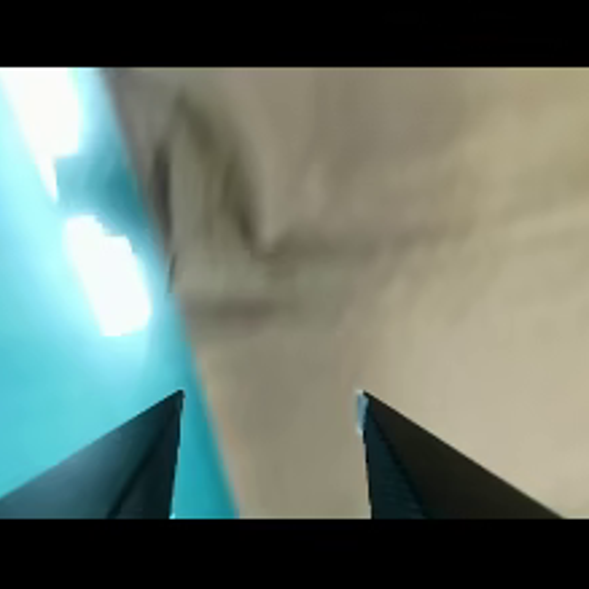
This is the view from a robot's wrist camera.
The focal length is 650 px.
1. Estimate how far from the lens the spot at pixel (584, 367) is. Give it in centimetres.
29 cm
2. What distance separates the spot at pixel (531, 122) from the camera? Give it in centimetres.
23 cm
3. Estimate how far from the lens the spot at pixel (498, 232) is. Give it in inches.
10 in
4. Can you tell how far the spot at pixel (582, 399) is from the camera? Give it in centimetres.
30 cm
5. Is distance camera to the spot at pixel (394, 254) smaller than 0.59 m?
yep
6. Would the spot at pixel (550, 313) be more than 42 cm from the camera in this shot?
nope
